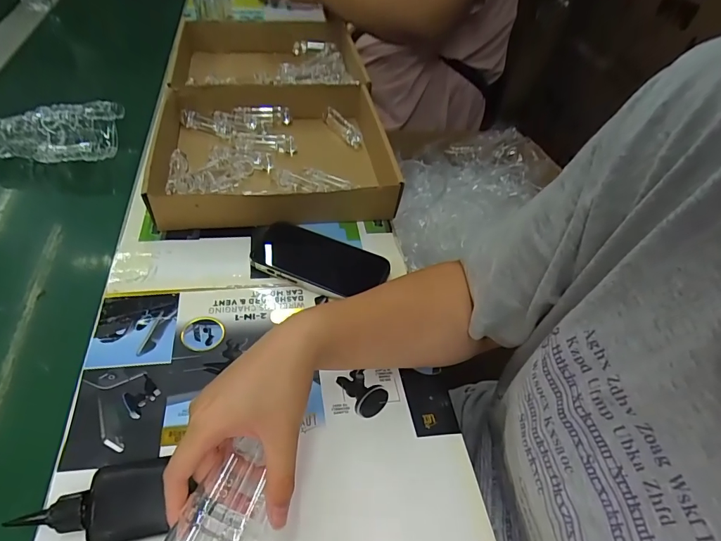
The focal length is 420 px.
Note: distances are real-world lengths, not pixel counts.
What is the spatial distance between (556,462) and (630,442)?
4.6 cm

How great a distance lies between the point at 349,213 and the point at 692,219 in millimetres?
357

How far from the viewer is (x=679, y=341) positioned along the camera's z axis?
0.749ft

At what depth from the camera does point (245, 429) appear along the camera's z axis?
25.3cm

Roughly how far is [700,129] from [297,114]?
0.58 metres

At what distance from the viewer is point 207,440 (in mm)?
248

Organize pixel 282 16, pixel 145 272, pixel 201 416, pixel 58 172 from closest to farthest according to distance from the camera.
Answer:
pixel 201 416, pixel 145 272, pixel 58 172, pixel 282 16

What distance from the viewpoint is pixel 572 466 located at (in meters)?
0.27

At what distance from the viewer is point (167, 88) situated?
2.070ft

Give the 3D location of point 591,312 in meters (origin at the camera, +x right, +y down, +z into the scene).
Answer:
(0.138, 0.026, 0.270)

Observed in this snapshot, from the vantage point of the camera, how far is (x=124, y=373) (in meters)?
0.37

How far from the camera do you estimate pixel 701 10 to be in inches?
43.81

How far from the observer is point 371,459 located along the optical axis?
0.34m

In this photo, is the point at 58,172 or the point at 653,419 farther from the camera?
the point at 58,172

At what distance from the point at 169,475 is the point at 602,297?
28.3 cm

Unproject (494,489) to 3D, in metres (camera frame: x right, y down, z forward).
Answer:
(0.119, 0.197, 0.378)

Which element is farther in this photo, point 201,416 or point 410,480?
point 410,480

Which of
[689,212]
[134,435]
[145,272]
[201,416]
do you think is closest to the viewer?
[689,212]

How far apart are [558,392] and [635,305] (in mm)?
73

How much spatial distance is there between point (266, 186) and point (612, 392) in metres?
0.49

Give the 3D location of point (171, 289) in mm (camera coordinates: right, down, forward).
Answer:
(-208, 21, 442)

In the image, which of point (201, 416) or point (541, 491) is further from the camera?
point (541, 491)

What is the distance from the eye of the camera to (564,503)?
26.3cm
